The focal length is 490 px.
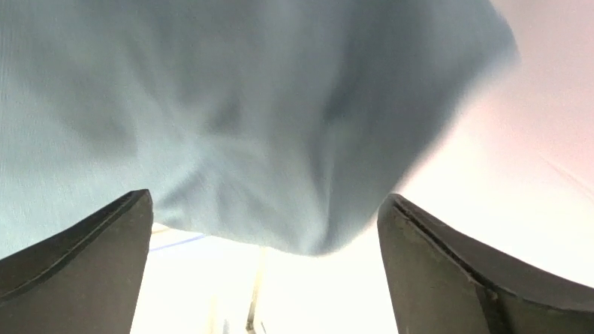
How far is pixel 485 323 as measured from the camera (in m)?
0.08

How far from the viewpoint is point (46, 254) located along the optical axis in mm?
90

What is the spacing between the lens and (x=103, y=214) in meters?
0.12

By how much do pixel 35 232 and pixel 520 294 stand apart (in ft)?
0.55

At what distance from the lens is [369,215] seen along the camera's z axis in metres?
0.19

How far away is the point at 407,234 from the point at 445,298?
0.03 metres

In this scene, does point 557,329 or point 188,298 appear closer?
point 557,329

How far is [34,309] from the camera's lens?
0.07 m

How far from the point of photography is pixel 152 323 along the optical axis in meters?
0.48

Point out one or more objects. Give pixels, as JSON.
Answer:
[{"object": "slate-blue t-shirt", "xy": [73, 41]}]

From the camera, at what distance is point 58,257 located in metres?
0.09

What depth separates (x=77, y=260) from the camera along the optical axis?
9.0cm

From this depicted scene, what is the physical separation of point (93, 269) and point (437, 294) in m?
0.07

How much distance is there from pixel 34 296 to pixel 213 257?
371mm

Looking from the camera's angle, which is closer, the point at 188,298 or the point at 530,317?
the point at 530,317

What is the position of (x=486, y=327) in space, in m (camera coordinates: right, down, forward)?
(0.029, 0.025, 0.078)

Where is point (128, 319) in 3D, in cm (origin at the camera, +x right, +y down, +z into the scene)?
(-4.4, 3.9, 12.4)
